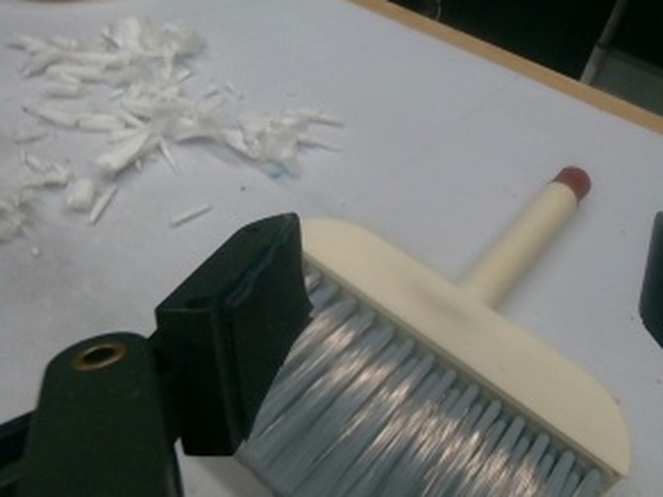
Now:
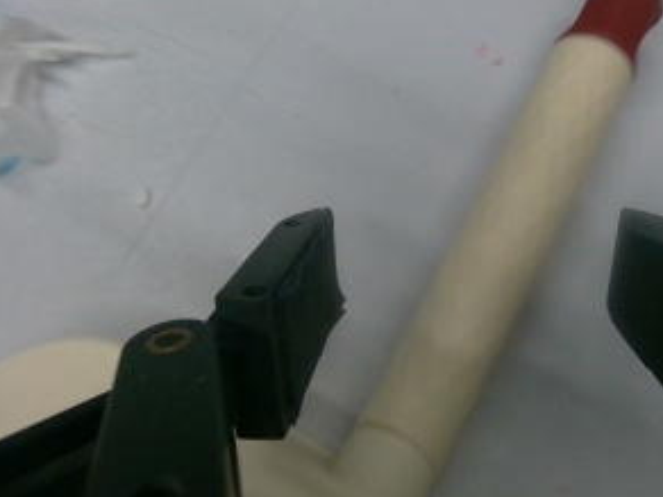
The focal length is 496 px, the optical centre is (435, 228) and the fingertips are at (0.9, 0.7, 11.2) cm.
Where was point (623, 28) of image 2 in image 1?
[574, 185]
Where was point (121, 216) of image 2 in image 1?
[332, 205]
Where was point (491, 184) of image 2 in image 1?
[514, 226]
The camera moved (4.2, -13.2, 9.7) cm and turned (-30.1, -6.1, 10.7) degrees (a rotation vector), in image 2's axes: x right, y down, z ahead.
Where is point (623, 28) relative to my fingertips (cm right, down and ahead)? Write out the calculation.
Same point in image 1: (574, 185)
Lens distortion: small
With the camera's turn undone = (574, 185) rotated by (30.1, 6.1, -10.7) degrees = (633, -170)
Shift in y = -170 − 28 = -198 px
Pixels from centre = -170 − 228 = -398 px
Depth = (focal length × move down − pixels from centre × move ahead) / shift = (496 × (-13.2) − (-398) × 9.7) / (-198) = (-6547.2 − (-3860.6)) / (-198) = -2686.6 / (-198) = 13.6 cm
Right of the camera = (x − centre x) × depth / focal length = (623 − 435) × 13.6 / 496 = 5.2 cm
Down from the camera = (y − centre y) × depth / focal length = (28 − 228) × 13.6 / 496 = -5.5 cm
Offset = (right, down, depth) − fingertips = (5.2, -5.5, 13.6) − (0.9, 0.7, 11.2) = (4.3, -6.2, 2.4) cm
Between the fingers? no
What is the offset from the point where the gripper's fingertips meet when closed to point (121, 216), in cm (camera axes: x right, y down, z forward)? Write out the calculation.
Same point in image 1: (332, 205)
Lens distortion: small
With the camera's turn undone = (332, 205) rotated by (30.1, 6.1, -10.7) degrees = (344, -66)
Shift in y = -66 − 216 = -282 px
Pixels from centre = -66 − 228 = -294 px
Depth = (focal length × move down − pixels from centre × move ahead) / shift = (496 × (-13.2) − (-294) × 9.7) / (-282) = (-6547.2 − (-2851.8)) / (-282) = -3695.4 / (-282) = 13.1 cm
Right of the camera = (x − centre x) × depth / focal length = (121 − 435) × 13.1 / 496 = -8.3 cm
Down from the camera = (y − centre y) × depth / focal length = (216 − 228) × 13.1 / 496 = -0.3 cm
Offset = (right, down, depth) − fingertips = (-8.3, -0.3, 13.1) − (0.9, 0.7, 11.2) = (-9.2, -1.0, 1.9) cm
Between the fingers? no
